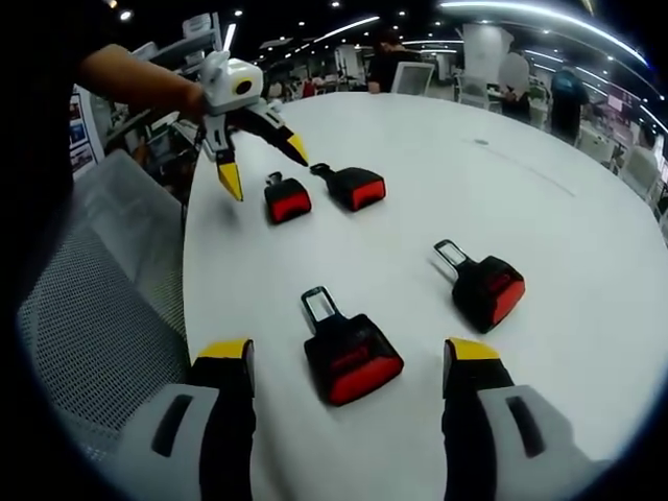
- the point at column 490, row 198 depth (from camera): 24.7 centimetres
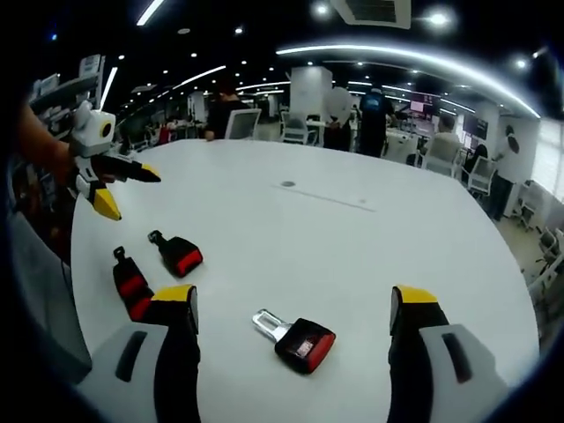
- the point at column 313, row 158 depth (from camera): 85.4 centimetres
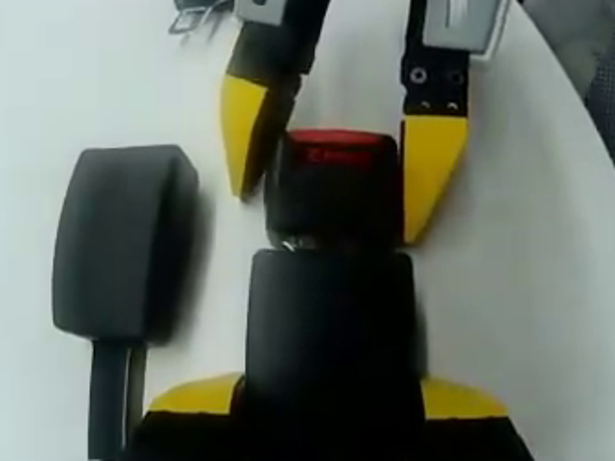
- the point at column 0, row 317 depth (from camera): 13.7 centimetres
